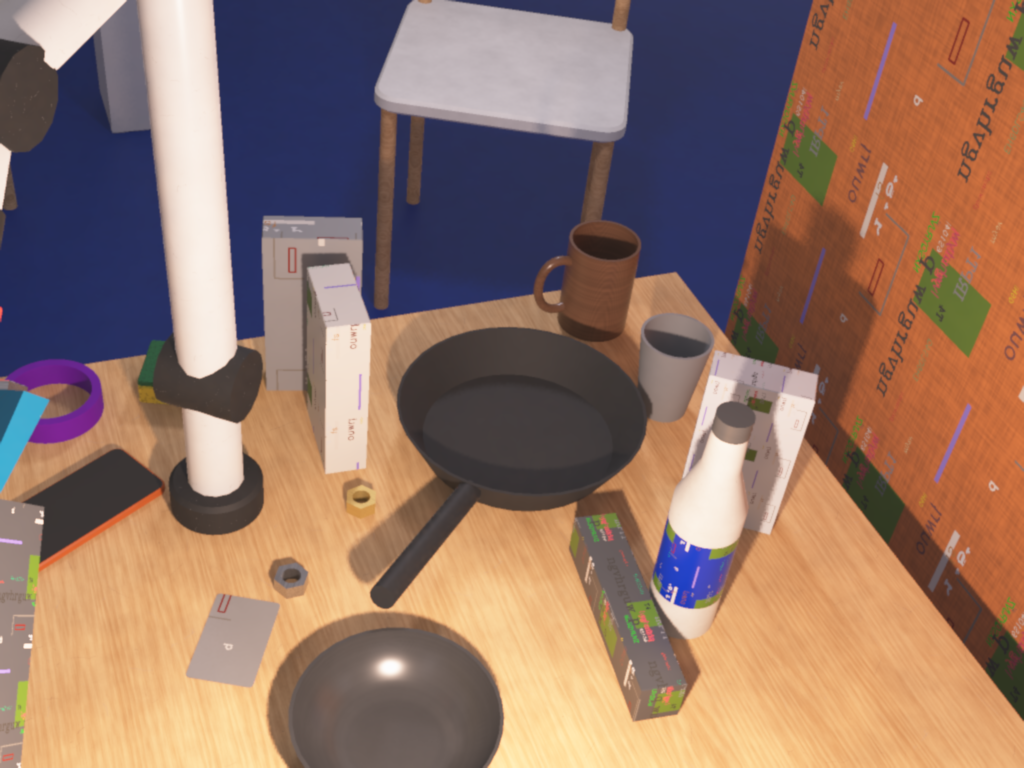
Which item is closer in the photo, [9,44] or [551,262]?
[9,44]

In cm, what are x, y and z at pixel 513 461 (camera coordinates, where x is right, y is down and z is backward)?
(0.1, 7.4, -122.9)

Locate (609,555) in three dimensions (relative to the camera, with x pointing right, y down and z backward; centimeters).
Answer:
(8.3, 14.6, -109.9)

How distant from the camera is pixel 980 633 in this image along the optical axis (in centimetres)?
125.2

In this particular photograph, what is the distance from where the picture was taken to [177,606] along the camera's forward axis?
1.06m

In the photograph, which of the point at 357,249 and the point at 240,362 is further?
the point at 357,249

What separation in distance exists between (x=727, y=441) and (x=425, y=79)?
1.46 metres

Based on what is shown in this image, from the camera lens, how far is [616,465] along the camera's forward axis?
3.976ft

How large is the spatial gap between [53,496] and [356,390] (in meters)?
0.28

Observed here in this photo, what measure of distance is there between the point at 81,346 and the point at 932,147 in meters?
1.64

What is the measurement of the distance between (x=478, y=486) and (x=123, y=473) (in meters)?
0.32

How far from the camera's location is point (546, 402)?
1298 mm

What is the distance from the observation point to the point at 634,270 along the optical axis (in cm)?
134.7

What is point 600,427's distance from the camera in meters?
1.28

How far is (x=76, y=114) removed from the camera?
9.613 ft

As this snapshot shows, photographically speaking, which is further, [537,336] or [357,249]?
[537,336]

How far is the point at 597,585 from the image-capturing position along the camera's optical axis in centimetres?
108.2
